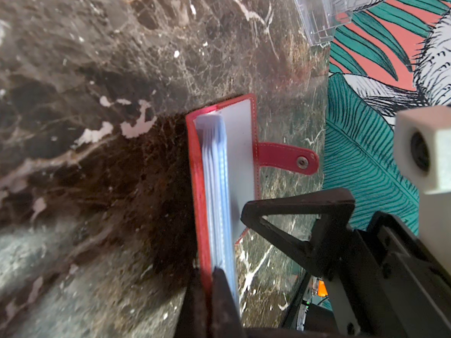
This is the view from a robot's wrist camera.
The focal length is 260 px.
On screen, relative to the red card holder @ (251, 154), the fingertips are lower.
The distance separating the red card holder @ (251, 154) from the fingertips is 0.122 metres.
